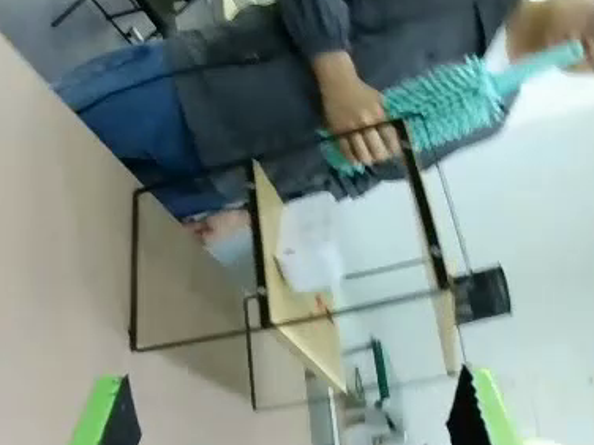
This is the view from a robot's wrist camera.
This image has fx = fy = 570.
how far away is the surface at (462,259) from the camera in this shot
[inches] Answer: The depth is 144.0 in.
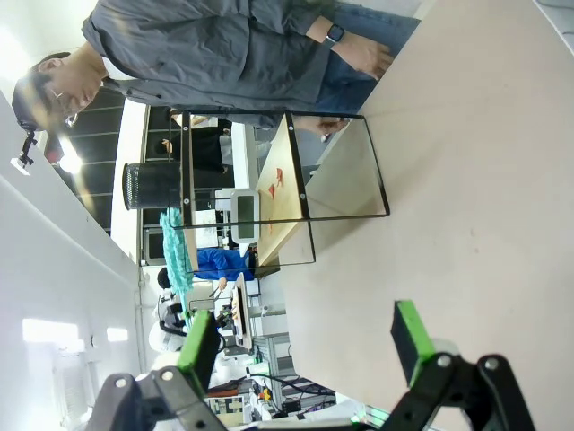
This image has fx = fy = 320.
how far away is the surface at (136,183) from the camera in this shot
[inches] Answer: The depth is 20.4 in.
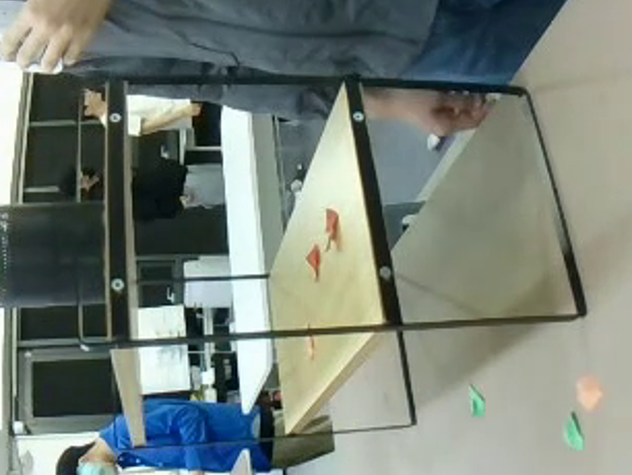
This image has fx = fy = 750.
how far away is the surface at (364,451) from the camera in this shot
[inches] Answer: The depth is 42.3 in.
